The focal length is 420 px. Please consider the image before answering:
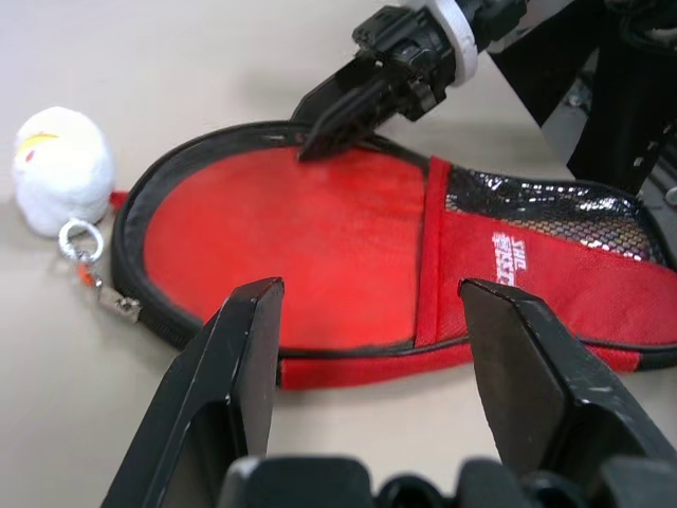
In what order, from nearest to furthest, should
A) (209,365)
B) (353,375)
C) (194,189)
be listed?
1. (209,365)
2. (353,375)
3. (194,189)

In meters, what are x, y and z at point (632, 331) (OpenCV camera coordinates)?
(0.135, 0.036, 0.192)

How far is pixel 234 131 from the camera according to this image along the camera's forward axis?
26.1cm

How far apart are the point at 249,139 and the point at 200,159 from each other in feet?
0.114

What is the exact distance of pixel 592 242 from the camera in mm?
218

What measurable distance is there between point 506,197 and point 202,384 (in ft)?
0.696

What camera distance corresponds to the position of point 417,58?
0.226 metres

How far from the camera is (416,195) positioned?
0.239m

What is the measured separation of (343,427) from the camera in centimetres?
17.8

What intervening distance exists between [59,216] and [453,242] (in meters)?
0.203

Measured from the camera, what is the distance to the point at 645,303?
7.91 inches

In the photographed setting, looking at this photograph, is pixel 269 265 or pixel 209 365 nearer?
pixel 209 365

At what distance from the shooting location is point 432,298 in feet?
0.617

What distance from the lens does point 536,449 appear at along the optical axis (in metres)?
0.068

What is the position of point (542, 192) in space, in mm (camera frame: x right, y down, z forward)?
(114, -36, 237)

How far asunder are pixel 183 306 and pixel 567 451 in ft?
0.506

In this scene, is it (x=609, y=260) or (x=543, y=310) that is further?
(x=609, y=260)

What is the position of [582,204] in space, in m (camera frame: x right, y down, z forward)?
(0.135, -0.028, 0.234)

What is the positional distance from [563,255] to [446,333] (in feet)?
0.265

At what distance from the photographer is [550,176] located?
0.307 meters

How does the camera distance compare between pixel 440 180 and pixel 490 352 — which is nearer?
pixel 490 352

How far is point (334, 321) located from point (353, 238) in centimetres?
5.3

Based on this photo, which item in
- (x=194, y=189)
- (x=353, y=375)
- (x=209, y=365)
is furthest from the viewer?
(x=194, y=189)
